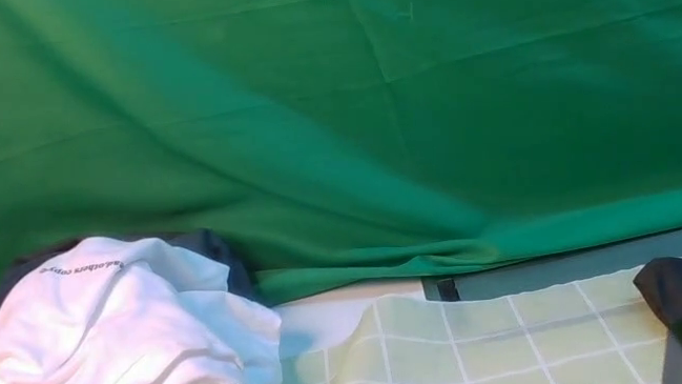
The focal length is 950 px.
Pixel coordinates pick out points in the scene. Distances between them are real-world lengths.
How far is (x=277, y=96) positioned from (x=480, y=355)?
8.93 inches

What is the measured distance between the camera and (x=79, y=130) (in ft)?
2.178

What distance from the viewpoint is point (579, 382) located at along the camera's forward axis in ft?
1.774

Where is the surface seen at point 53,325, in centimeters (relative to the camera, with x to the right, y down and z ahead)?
(-15.6, 7.2, 53.4)

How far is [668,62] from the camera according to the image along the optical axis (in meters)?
0.665

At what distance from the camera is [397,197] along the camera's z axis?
68.2 cm

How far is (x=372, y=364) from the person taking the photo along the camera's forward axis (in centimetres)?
56.4

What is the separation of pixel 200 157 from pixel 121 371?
19.9 centimetres

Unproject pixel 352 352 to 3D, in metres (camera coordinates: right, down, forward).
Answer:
(0.007, 0.097, 0.579)

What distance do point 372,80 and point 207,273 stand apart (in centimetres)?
17.6

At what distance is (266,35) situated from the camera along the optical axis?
64.9 cm

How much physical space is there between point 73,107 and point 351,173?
0.640ft

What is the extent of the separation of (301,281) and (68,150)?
185 mm

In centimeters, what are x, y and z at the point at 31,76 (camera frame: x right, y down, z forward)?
(-20.7, -7.8, 64.8)

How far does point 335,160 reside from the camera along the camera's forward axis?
67.5 cm

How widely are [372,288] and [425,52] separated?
172 millimetres

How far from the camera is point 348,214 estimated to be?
2.236ft

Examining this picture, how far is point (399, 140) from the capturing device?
2.224ft
